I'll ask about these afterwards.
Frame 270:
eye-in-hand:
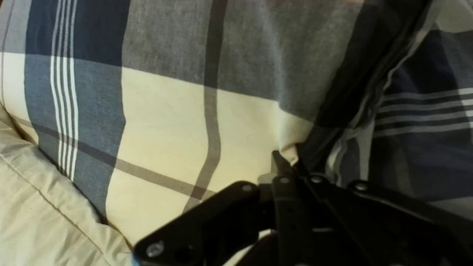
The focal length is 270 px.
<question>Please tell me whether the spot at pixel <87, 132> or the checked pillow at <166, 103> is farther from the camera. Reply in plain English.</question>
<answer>Between the checked pillow at <166, 103> and the spot at pixel <87, 132>, the one that lies farther from the camera is the spot at pixel <87, 132>.</answer>
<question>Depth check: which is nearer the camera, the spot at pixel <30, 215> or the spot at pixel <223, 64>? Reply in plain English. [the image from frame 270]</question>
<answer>Depth-wise, of the spot at pixel <30, 215> and the spot at pixel <223, 64>, the nearer is the spot at pixel <223, 64>.</answer>
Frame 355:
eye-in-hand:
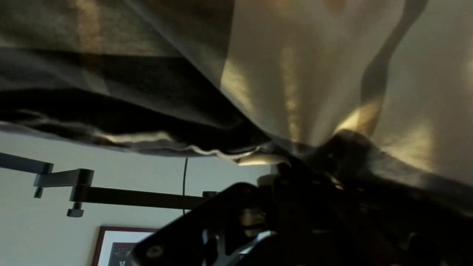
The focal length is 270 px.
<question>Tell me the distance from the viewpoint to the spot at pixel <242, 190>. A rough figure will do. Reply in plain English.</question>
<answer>The spot at pixel <242, 190> lies at roughly 12 cm from the camera.</answer>
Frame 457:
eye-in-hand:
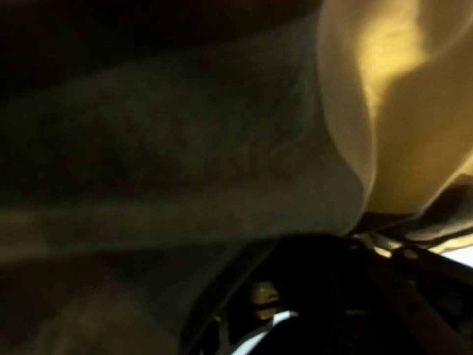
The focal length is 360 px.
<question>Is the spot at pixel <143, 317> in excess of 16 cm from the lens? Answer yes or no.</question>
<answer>no</answer>
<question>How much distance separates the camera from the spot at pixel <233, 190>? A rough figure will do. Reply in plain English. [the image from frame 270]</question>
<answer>The depth of the spot at pixel <233, 190> is 12 cm.</answer>
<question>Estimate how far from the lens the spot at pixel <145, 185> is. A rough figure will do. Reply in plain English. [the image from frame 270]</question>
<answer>From the lens, the spot at pixel <145, 185> is about 20 cm away.</answer>
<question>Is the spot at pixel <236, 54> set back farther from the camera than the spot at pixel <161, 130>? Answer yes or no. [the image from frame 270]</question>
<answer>no</answer>
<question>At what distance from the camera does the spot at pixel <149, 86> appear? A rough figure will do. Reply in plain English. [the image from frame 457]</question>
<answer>The range from the camera to the spot at pixel <149, 86> is 8 cm.</answer>
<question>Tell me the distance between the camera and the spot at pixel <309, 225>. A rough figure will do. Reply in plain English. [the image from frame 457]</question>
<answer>As far as I can tell, the spot at pixel <309, 225> is 11 cm from the camera.</answer>
